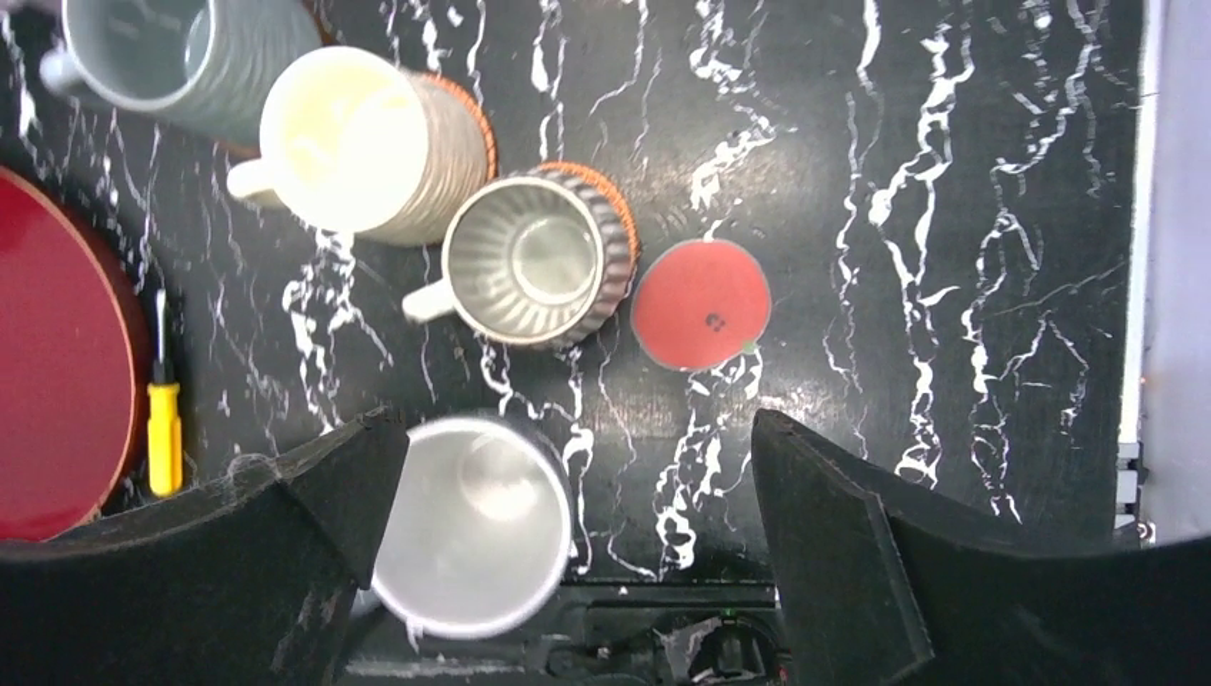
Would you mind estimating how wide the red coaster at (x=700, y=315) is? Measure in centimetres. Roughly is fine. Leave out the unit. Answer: 9
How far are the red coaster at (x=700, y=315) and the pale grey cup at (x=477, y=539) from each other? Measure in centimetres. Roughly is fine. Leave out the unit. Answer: 22
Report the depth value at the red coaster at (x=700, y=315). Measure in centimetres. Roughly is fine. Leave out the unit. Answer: 39
